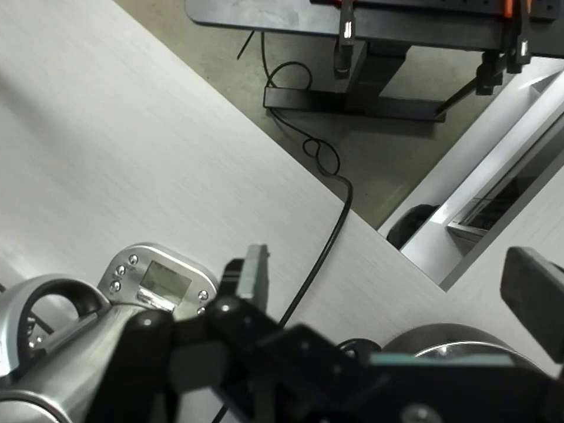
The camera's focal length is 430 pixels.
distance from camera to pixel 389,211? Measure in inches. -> Estimated at 62.0 in.
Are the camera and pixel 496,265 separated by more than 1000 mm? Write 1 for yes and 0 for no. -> 0
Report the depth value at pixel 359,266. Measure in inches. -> Depth: 24.2 in.
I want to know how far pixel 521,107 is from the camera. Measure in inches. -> That's 51.4 in.
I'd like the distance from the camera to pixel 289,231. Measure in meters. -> Close to 0.621 m.
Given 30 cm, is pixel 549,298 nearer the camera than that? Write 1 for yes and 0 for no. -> 1
